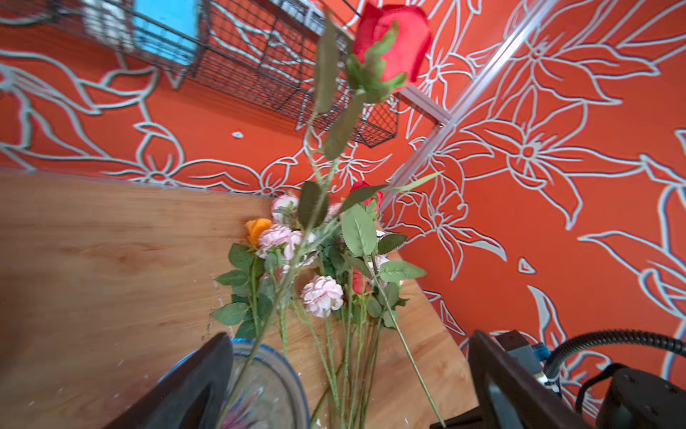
Suppose a depth-based mist overlay is applied to the picture. Which of the red rose at x=393, y=40 or the flowers at x=319, y=293 would be hidden less by the mist?

the red rose

Is the gripper's left side, from the camera's view, the side facing the flowers at x=319, y=293?

yes

